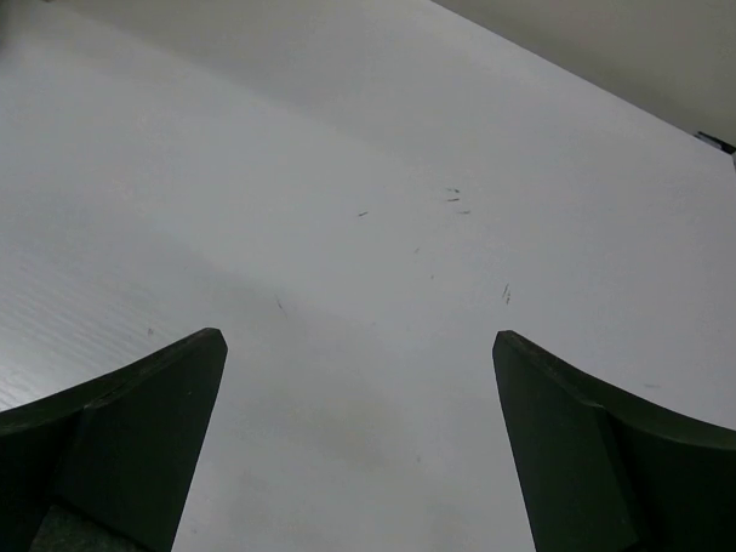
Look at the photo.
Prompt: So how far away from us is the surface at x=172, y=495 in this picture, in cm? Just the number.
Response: 11.4

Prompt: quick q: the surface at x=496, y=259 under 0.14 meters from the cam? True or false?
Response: false

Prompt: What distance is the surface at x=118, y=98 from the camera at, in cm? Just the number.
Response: 33.3

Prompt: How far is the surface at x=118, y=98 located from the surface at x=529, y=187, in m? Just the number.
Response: 0.330

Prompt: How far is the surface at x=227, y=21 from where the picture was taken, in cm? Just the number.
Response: 41.4

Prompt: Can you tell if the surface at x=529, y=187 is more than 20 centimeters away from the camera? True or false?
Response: true

